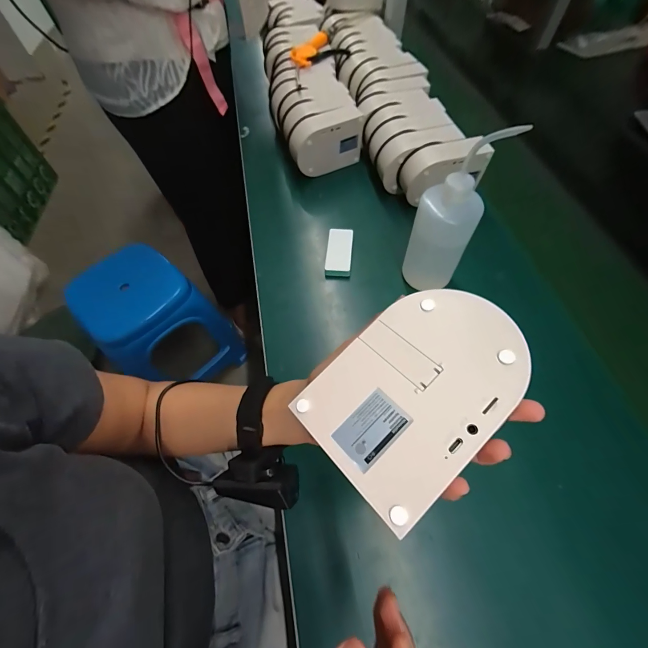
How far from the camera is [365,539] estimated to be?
1.108 feet

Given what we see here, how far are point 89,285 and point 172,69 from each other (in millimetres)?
564

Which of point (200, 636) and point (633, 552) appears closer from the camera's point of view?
point (200, 636)

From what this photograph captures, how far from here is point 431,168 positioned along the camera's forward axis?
49.9cm

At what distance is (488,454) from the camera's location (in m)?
0.183

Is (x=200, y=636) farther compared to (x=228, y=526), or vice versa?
(x=228, y=526)

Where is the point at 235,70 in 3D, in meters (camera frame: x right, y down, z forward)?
(-0.229, -0.653, 0.808)

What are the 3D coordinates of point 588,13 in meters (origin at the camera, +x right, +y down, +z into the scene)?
(1.062, -1.250, 1.260)

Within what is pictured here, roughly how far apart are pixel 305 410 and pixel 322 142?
534 mm

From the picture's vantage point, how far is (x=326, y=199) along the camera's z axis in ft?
1.949

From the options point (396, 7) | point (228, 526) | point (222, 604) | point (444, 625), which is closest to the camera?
point (444, 625)

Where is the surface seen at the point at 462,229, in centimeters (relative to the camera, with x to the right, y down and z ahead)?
(16.8, -11.5, 38.0)

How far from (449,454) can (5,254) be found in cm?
164.5

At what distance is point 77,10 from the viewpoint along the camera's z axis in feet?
1.797

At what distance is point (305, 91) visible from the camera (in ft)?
1.981

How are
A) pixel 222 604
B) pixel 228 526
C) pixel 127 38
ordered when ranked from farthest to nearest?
pixel 127 38 → pixel 228 526 → pixel 222 604

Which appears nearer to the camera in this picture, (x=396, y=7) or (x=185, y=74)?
(x=185, y=74)

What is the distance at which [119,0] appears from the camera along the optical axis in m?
0.526

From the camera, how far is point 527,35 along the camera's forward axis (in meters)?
0.952

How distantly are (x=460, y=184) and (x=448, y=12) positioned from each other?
145.8 cm

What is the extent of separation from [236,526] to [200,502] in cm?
5.5

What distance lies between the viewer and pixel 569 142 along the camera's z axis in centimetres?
113.6

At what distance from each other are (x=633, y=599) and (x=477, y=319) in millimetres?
395
